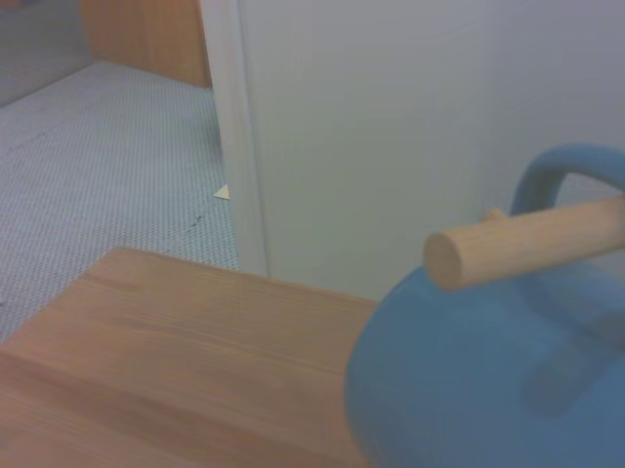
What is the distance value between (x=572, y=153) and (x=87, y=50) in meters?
3.206

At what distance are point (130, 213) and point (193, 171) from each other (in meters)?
0.288

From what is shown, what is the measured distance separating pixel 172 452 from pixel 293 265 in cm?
49.9

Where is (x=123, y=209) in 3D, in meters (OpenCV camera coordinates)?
(-0.562, -0.085, 1.813)

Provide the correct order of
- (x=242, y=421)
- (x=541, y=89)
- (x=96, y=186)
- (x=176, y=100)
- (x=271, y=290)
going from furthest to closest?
(x=176, y=100), (x=96, y=186), (x=541, y=89), (x=271, y=290), (x=242, y=421)

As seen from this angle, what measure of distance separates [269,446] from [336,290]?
1.598ft

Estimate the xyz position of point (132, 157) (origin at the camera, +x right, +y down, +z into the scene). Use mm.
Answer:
(-615, -276, 2082)

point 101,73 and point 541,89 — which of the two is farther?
point 101,73

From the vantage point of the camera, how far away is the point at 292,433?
332 millimetres

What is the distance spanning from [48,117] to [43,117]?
2.0 centimetres

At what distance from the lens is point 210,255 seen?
5.250 ft

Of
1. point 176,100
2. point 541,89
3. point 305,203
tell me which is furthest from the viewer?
point 176,100

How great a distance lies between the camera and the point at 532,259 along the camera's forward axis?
0.355 feet

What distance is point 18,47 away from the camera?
3.072m

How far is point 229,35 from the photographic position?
0.651 m

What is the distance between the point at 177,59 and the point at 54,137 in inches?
25.02

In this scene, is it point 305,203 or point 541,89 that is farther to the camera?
point 305,203

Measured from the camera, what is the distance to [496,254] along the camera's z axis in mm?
104

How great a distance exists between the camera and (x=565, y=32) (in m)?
0.522

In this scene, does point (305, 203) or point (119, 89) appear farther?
point (119, 89)

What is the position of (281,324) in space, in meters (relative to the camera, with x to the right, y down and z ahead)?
(-0.020, 0.059, 0.405)

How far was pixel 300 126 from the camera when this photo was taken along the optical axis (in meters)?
0.689

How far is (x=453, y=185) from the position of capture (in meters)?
0.647
